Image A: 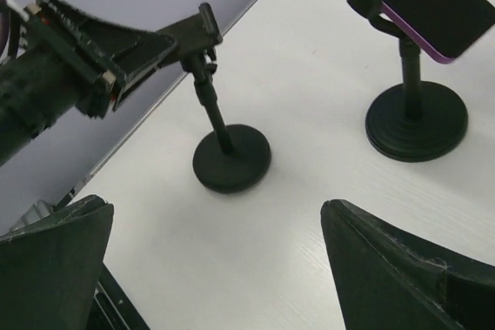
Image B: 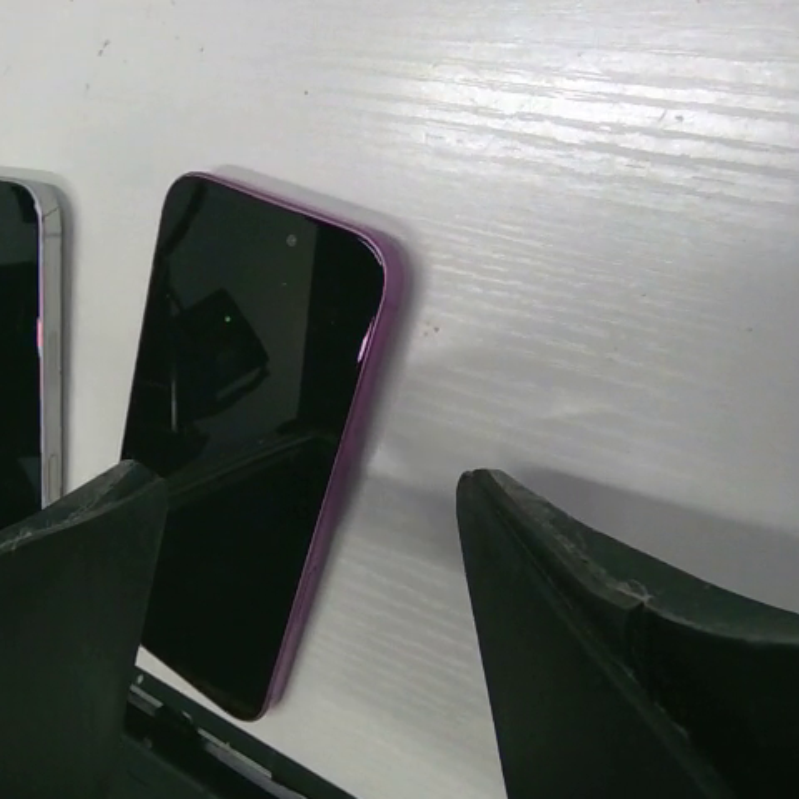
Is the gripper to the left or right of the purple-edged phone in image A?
Left
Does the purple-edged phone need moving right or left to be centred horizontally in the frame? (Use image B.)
Right
